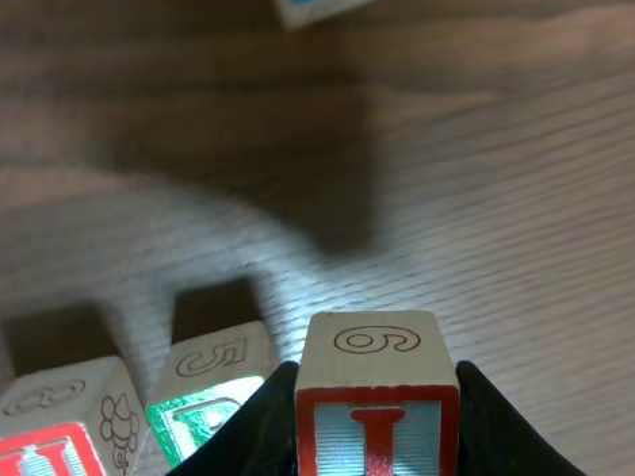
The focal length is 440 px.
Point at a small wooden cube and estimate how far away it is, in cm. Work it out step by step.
Location: (377, 388)
Endpoints: (295, 393), (458, 393)
Span in pixels = 458 - 295 = 163 px
Physical span ≈ 2.8 cm
Distance = focal length · physical span / span in pixels = 440 · 2.8 / 163 = 7.6 cm
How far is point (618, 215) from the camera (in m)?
0.155
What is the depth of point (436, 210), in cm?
14.1
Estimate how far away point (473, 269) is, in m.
0.150
